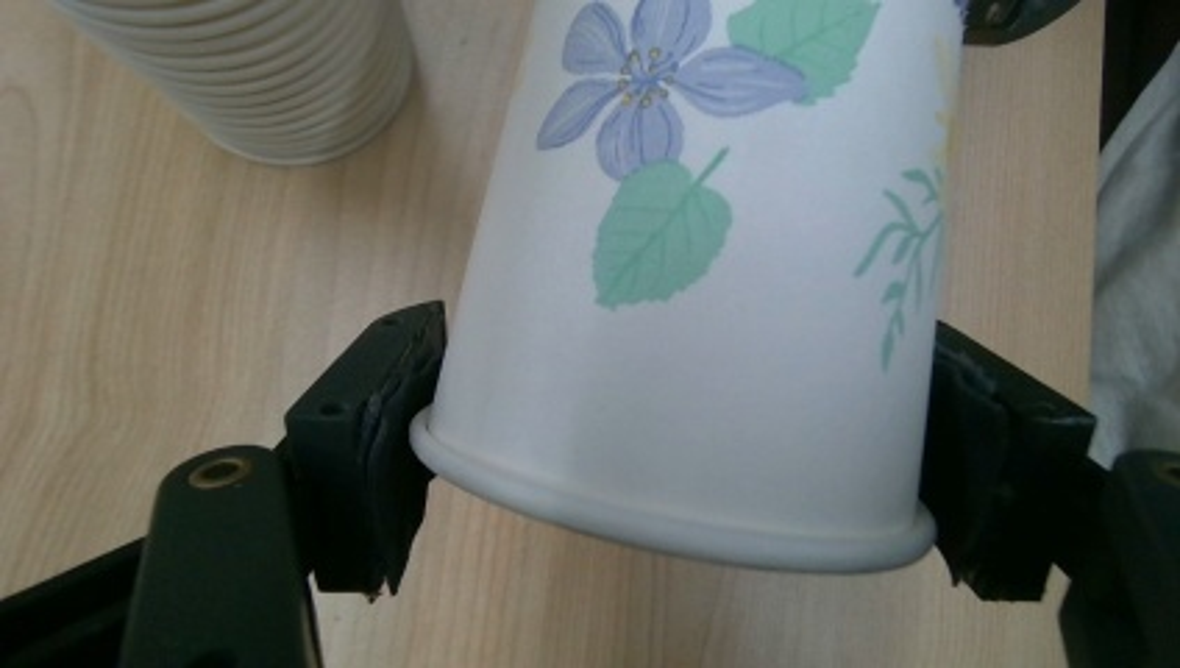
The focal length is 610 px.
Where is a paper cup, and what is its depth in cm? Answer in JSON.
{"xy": [677, 407], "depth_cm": 5.8}
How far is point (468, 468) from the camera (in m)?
0.065
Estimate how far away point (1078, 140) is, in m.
0.210
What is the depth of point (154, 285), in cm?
17.5
